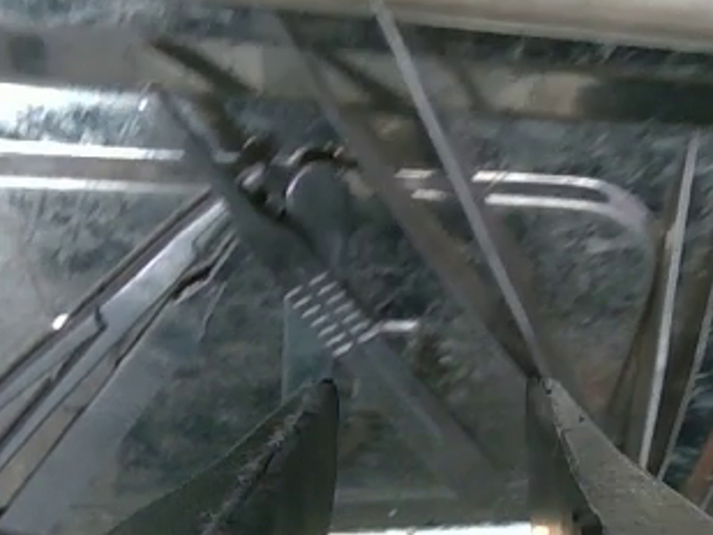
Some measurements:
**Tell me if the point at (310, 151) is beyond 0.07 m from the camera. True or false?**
True

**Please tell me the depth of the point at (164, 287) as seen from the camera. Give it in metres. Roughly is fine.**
0.17 m

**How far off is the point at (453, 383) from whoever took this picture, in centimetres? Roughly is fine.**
20 cm

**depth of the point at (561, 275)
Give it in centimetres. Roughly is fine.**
18 cm

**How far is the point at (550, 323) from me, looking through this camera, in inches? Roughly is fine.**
7 in

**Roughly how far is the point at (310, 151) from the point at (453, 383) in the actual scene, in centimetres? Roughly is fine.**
7 cm

